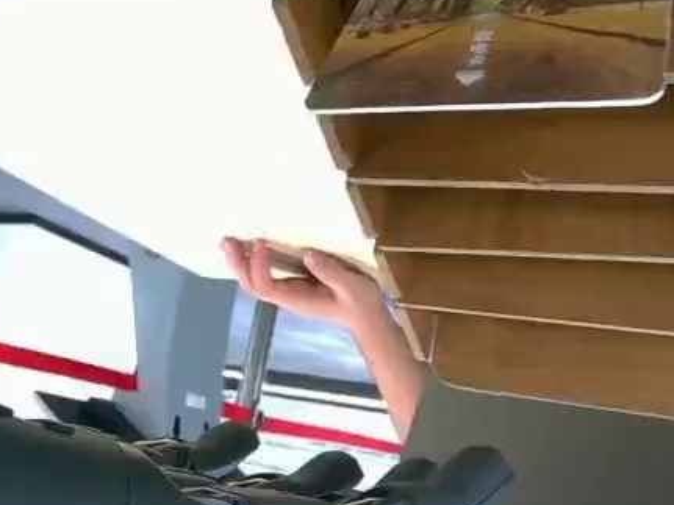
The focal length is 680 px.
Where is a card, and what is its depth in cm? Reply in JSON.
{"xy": [504, 33], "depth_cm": 10.8}
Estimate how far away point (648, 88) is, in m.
0.091
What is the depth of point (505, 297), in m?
0.195
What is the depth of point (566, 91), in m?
0.095
